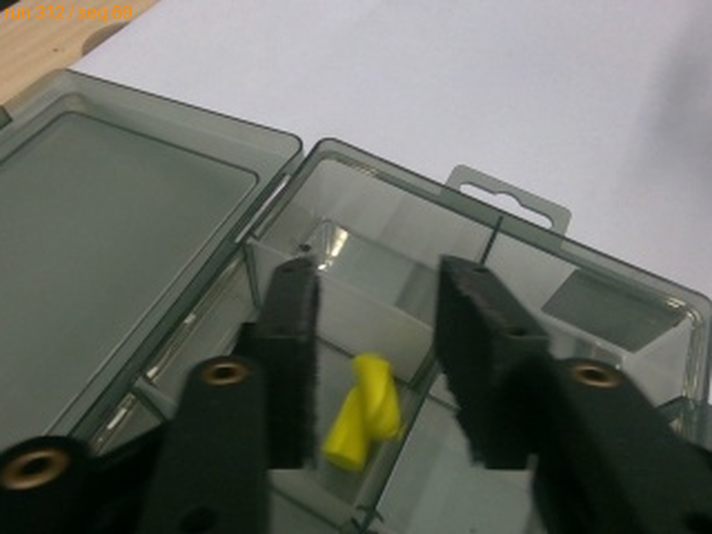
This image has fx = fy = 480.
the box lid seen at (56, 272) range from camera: 17.1cm
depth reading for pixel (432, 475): 15.0cm
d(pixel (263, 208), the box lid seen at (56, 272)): 8.4cm
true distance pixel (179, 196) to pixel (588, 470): 17.3cm
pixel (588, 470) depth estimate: 5.7cm
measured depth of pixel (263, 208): 15.5cm
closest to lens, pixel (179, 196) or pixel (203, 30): pixel (179, 196)
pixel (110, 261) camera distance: 17.5cm
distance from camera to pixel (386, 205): 17.2cm
